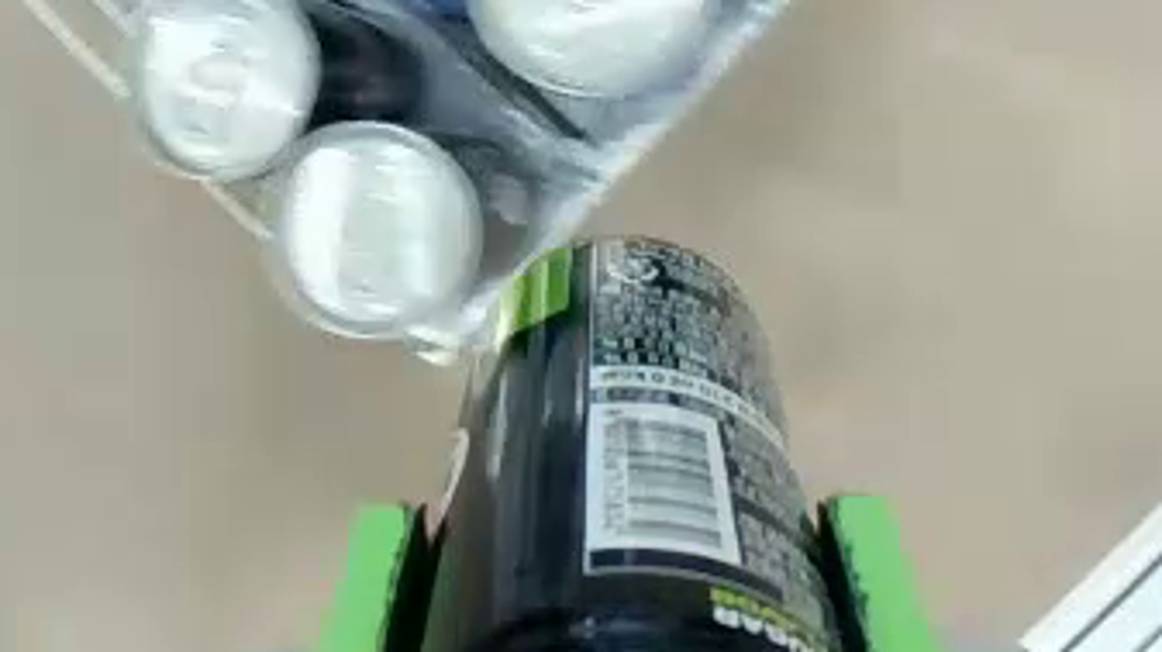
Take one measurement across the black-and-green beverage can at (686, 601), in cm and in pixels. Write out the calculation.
Real span ~ 4.1 cm
Edges: (432, 601), (832, 601)
Apparent span = 832 - 432 = 400 px
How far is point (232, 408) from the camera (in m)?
0.43
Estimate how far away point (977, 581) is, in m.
0.41
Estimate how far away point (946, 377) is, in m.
0.41
